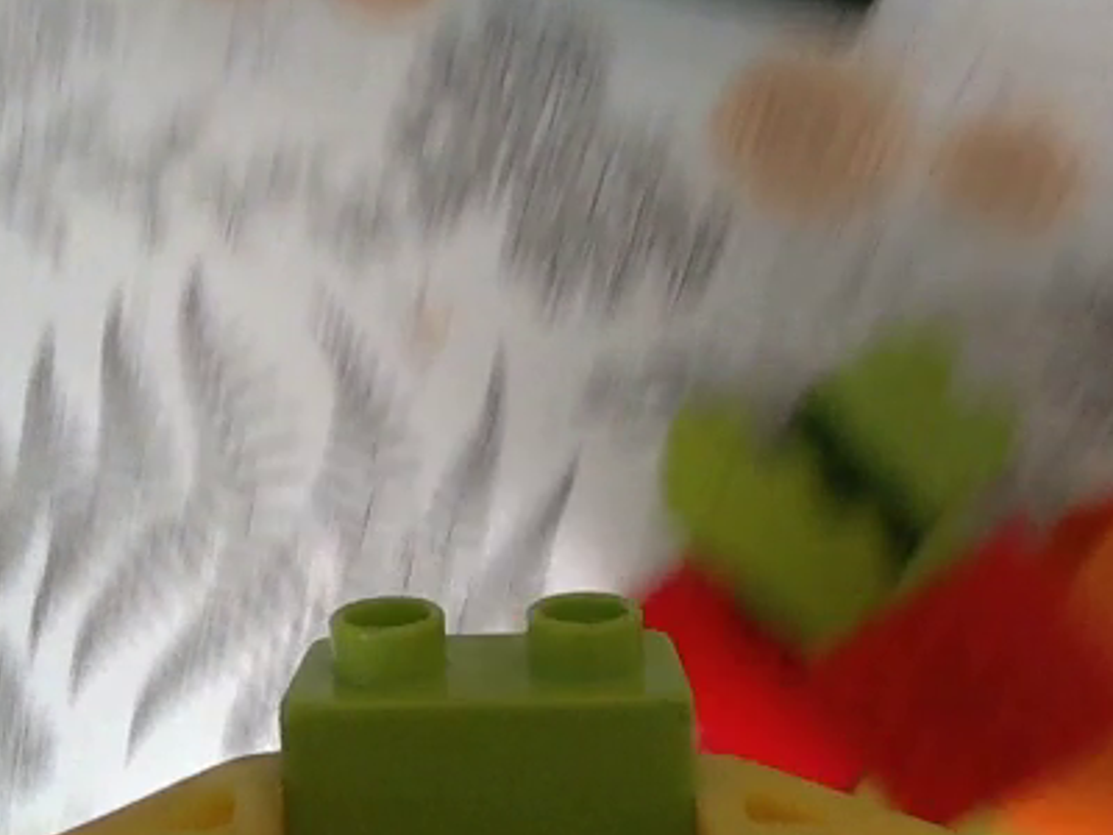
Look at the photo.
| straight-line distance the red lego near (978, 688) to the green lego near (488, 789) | 130 mm |
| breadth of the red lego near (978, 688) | 42 mm |
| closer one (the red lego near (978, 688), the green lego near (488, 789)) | the green lego |
